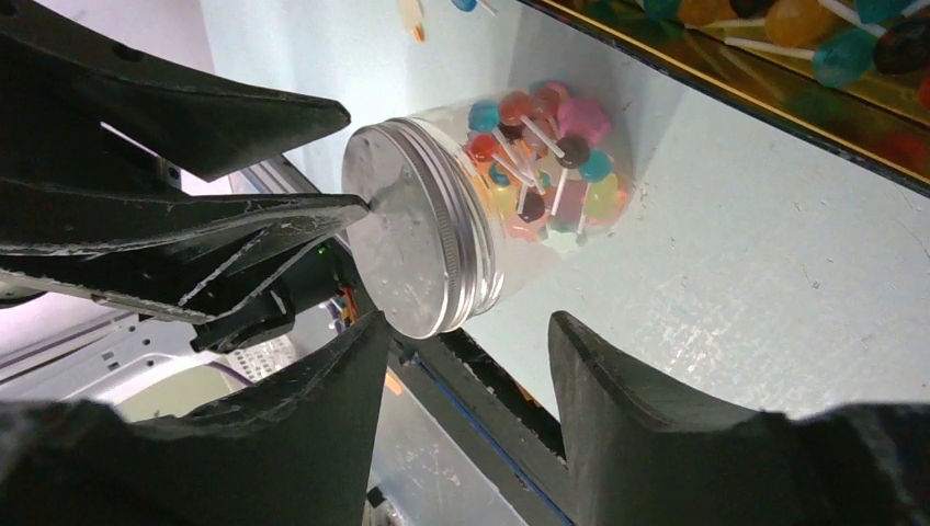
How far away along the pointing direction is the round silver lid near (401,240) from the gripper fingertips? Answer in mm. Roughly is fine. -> 41
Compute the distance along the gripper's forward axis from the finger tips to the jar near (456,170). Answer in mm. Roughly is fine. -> 49
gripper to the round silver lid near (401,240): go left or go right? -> left
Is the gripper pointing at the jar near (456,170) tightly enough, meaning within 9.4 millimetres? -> No.
